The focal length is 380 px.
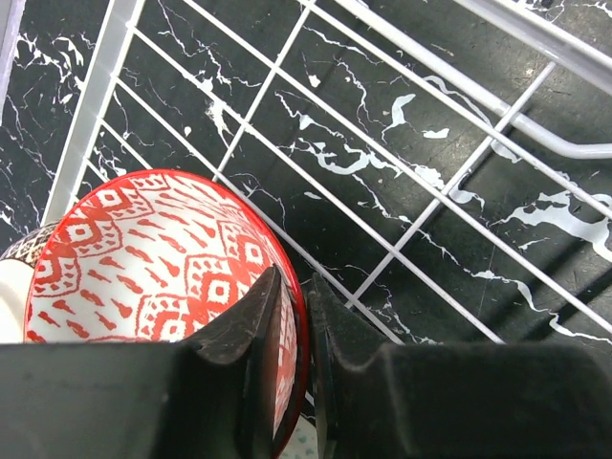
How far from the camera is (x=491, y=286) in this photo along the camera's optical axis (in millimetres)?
169

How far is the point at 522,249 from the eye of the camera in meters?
0.161

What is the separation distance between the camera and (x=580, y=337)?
0.156 m

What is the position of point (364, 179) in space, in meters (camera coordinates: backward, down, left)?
(-0.188, -0.027, -0.033)

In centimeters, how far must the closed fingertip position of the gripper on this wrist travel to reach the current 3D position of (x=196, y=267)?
5.3

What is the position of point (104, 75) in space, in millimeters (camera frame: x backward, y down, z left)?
(-192, -81, 101)

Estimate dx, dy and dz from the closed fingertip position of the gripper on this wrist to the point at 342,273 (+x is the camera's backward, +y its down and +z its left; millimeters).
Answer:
(-53, 3, -25)

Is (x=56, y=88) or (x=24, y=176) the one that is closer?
(x=56, y=88)

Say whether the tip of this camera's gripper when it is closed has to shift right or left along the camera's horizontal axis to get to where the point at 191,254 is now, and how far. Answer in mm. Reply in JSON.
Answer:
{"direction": "left", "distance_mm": 48}

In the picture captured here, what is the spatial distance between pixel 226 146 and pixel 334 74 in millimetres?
77

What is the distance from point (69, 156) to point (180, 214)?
98 millimetres

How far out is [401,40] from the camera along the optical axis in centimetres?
14.9

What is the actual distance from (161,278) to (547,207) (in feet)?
0.567

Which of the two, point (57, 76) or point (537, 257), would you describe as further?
point (57, 76)

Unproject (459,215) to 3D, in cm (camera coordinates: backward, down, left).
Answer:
(-17.1, -0.8, -7.3)

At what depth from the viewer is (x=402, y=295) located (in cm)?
18.9

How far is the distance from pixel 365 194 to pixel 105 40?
0.148 m

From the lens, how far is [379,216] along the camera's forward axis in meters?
0.188

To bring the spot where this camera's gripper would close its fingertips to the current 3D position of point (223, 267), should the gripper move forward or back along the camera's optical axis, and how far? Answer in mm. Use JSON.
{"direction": "forward", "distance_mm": 23}

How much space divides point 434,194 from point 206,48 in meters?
0.156

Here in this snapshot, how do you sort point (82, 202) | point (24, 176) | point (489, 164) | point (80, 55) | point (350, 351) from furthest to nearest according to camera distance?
1. point (24, 176)
2. point (80, 55)
3. point (489, 164)
4. point (82, 202)
5. point (350, 351)

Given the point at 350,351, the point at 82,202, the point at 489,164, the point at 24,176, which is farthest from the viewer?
the point at 24,176

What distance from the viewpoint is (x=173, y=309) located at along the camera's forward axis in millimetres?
178

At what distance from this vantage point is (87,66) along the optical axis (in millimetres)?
269

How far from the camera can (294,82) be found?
0.198 m

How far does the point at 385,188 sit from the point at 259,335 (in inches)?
4.81
